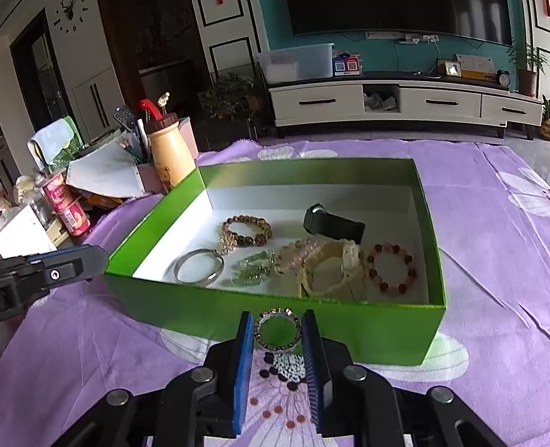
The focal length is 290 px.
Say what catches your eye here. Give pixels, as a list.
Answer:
- red bead bracelet (391, 268)
- sparkly bangle (278, 328)

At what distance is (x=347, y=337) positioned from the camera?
6.73 inches

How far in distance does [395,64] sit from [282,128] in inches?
38.32

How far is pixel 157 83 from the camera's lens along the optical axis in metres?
2.836

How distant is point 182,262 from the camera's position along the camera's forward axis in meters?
0.324

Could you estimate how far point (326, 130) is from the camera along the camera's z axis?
1.869m

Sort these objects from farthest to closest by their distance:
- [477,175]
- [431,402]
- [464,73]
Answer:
[464,73], [477,175], [431,402]

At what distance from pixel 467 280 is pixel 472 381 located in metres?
0.105

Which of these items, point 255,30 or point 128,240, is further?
point 255,30

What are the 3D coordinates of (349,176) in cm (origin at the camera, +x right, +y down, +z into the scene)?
(8.5, -5.5, 32.2)

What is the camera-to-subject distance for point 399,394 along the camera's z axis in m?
0.070

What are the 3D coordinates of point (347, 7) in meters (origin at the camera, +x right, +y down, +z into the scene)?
(0.480, -1.492, 1.502)

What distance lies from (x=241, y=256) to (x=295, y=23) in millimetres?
1963

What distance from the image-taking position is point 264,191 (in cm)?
36.7

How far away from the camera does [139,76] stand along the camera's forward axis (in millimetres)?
2328

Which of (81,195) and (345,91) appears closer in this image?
(81,195)

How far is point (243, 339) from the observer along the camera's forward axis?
0.096 metres

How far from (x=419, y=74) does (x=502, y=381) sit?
2061mm
